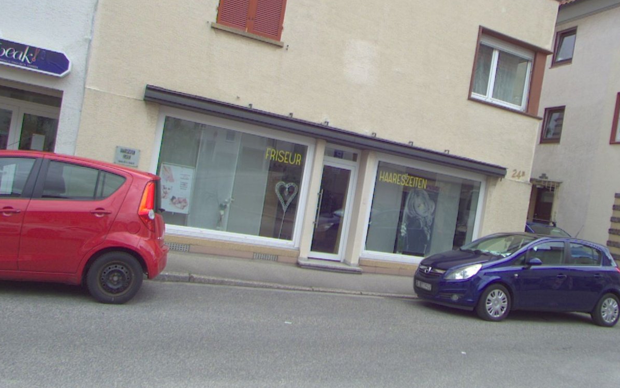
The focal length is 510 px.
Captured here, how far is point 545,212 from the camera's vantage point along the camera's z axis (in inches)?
743

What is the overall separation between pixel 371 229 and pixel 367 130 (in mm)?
2141

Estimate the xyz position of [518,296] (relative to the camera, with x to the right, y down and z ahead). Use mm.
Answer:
(3337, 1567, 7931)

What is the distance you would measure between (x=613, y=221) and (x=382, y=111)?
32.1 feet

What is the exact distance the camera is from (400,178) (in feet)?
38.1

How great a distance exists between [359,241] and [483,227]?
326cm

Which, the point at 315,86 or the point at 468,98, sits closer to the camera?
the point at 315,86

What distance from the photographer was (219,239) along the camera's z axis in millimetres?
10103

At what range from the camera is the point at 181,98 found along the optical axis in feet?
30.7

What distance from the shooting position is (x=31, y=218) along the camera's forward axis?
5.68m

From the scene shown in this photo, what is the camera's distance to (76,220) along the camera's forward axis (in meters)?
5.84

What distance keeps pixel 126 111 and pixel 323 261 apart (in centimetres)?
484

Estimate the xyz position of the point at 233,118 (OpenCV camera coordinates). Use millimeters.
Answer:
(-1422, -1353, 9699)

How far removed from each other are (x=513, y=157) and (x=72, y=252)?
999 centimetres

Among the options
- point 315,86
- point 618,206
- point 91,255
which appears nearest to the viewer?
point 91,255

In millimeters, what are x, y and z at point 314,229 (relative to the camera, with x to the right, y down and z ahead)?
(106, 722, 10970)

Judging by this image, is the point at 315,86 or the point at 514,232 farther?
the point at 514,232

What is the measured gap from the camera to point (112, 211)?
598 cm

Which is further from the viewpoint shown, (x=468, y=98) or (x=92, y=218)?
(x=468, y=98)

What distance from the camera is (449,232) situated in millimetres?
12247

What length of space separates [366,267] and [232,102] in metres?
4.36

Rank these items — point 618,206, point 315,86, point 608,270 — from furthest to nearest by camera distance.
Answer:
1. point 618,206
2. point 315,86
3. point 608,270

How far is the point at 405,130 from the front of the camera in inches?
440
